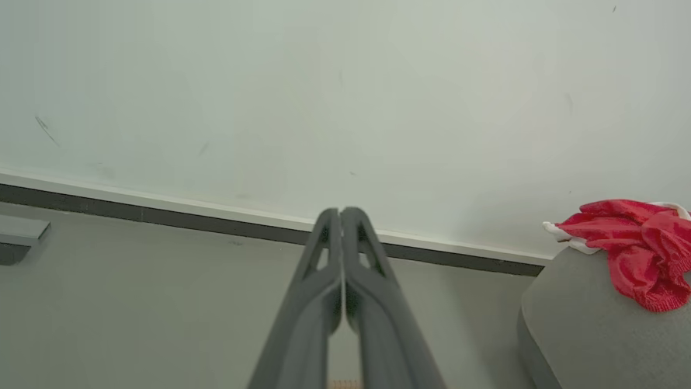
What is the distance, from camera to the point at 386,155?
744mm

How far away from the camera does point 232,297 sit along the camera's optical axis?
682 mm

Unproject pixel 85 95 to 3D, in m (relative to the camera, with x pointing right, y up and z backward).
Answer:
(-0.434, 0.165, -0.607)

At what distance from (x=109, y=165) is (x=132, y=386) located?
1.287 feet

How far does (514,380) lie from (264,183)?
60.8 cm

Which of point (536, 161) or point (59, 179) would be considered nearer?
point (59, 179)

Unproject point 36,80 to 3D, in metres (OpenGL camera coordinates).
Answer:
(-0.503, 0.187, -0.584)

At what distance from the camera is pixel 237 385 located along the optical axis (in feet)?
1.830

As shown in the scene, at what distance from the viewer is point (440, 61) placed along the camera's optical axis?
0.647 m

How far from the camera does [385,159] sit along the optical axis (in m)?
0.750

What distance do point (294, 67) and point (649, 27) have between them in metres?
0.621

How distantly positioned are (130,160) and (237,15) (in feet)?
1.102

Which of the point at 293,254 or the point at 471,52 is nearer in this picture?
the point at 471,52

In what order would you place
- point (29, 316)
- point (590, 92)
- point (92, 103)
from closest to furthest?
point (29, 316)
point (92, 103)
point (590, 92)

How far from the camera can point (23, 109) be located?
60.6cm

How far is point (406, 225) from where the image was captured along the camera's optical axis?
2.824 ft

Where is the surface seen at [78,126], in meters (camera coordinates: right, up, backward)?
(-0.467, 0.120, -0.635)

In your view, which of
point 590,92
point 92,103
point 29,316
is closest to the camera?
point 29,316

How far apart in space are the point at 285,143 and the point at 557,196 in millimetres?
618

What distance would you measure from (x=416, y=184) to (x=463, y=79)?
22.8 centimetres

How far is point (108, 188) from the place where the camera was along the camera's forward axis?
2.327ft

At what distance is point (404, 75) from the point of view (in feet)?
2.143
